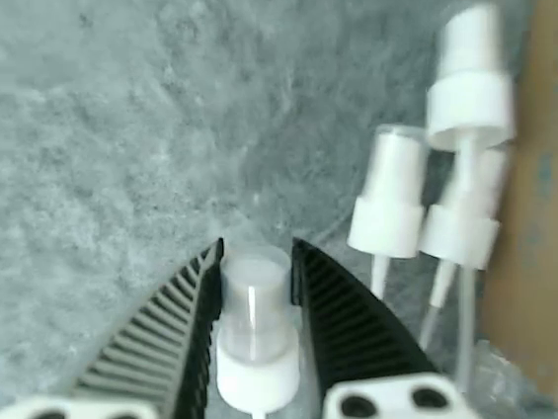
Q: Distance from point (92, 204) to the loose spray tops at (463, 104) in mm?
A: 126
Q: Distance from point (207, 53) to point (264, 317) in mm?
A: 87
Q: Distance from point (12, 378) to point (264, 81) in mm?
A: 151
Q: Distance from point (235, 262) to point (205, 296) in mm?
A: 15
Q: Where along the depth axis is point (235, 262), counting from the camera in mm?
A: 122
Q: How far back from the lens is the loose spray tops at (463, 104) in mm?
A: 124
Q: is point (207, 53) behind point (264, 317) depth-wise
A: Yes
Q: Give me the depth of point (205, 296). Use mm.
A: 110
